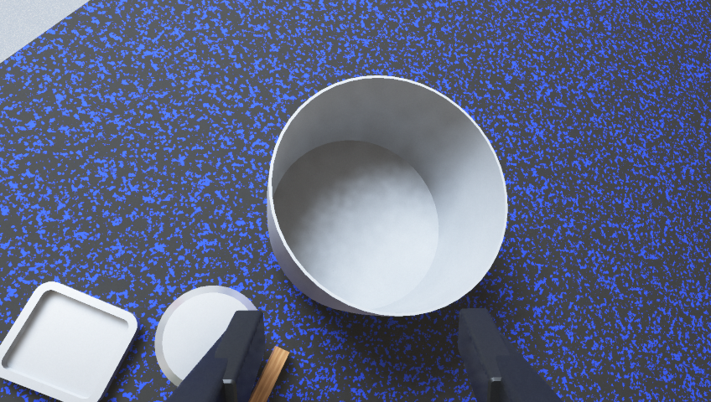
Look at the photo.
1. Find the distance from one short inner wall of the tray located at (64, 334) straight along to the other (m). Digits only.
0.061
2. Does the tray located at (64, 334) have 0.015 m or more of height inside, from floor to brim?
No
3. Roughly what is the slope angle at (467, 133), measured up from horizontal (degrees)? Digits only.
88
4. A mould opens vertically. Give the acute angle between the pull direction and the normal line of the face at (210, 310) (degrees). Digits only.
0
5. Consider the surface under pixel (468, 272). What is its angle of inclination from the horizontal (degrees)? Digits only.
87
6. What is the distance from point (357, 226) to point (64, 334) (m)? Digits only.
0.227
